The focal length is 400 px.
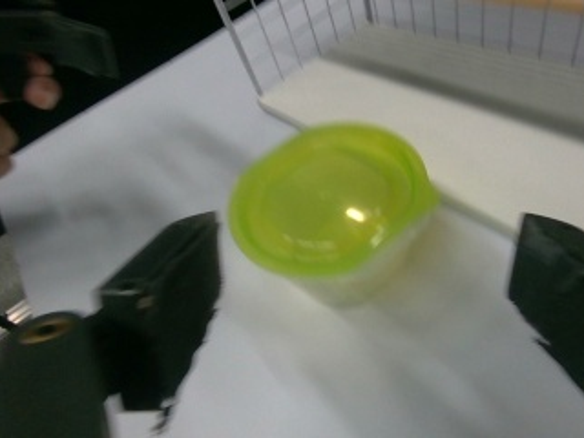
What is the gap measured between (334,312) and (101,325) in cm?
17.0

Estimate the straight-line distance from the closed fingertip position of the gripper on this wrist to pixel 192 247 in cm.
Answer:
4.8

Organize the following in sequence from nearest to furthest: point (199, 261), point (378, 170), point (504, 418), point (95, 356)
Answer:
point (95, 356) < point (199, 261) < point (504, 418) < point (378, 170)

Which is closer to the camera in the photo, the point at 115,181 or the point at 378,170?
the point at 378,170

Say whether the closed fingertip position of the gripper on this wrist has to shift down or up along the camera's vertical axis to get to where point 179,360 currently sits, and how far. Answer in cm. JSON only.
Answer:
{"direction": "down", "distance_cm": 2.0}

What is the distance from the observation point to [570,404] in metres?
0.160

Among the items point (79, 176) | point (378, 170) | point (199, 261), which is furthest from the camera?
point (79, 176)

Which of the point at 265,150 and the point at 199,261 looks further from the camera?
the point at 265,150

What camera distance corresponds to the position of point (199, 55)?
1.712ft

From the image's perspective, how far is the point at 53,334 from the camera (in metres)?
0.065

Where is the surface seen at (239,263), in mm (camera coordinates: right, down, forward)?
(-35, 30, 273)

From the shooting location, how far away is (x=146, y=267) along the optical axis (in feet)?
0.241

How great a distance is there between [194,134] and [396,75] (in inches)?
7.90

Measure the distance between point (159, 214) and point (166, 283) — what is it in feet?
0.909

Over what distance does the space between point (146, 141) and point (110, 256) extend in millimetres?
147

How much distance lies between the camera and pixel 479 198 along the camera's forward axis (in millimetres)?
227

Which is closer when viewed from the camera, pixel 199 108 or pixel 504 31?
pixel 504 31

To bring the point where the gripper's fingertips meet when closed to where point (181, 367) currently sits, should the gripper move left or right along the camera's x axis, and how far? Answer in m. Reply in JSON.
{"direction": "left", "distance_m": 0.039}

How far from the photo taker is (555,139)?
0.770 feet

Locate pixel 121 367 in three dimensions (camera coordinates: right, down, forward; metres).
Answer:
(-0.030, 0.026, 0.072)

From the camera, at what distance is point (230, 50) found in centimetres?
50.4

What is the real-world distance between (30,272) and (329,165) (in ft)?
0.884

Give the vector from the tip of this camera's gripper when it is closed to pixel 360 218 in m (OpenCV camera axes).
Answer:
(0.015, -0.007, 0.081)

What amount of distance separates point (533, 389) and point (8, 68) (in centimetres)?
31.6

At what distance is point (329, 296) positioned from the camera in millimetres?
233

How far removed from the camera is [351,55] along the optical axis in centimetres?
37.9

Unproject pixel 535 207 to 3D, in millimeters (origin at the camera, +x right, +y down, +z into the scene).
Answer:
(136, -7, 210)
